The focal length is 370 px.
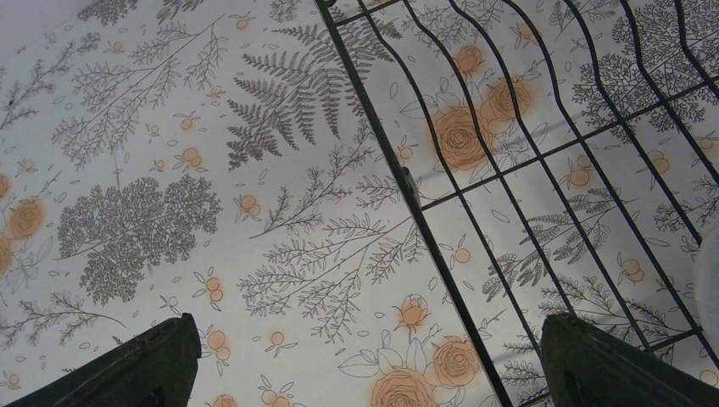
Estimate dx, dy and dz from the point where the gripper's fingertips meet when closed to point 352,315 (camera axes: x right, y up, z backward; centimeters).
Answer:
(-0.7, -3.8, -14.0)

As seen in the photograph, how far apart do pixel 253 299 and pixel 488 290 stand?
0.503ft

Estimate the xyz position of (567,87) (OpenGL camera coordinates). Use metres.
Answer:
(0.136, 0.075, -0.240)

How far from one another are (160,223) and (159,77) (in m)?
0.12

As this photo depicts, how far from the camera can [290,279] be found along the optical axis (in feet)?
0.80

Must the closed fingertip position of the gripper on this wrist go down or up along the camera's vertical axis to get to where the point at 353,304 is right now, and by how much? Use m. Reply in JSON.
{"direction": "down", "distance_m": 0.031}

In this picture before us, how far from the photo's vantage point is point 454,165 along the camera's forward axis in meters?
0.24

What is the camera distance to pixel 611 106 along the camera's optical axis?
0.761 ft

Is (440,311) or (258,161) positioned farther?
(258,161)

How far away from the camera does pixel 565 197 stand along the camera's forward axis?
229 millimetres

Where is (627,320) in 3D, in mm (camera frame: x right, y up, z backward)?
(157, -70, -214)

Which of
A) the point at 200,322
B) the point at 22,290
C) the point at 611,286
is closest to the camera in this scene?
the point at 611,286

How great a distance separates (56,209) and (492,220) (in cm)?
31.9

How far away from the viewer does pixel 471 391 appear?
0.719 feet

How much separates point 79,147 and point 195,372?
0.27 meters

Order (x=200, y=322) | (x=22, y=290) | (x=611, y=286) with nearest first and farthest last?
(x=611, y=286) → (x=200, y=322) → (x=22, y=290)

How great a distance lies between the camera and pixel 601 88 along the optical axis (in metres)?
0.23

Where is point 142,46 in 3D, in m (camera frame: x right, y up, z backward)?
(-0.174, 0.125, -0.290)

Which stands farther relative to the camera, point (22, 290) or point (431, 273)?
point (22, 290)

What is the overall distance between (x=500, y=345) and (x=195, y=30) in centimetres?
31.5

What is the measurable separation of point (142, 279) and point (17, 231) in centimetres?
11.5

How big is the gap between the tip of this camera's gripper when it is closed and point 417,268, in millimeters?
144

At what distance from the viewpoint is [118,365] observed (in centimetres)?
6.7

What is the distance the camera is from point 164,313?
9.95 inches

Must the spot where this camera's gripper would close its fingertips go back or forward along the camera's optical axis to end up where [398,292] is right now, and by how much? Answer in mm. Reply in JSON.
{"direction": "forward", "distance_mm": 139}

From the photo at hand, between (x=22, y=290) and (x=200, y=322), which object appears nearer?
(x=200, y=322)

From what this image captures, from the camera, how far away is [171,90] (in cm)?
28.0
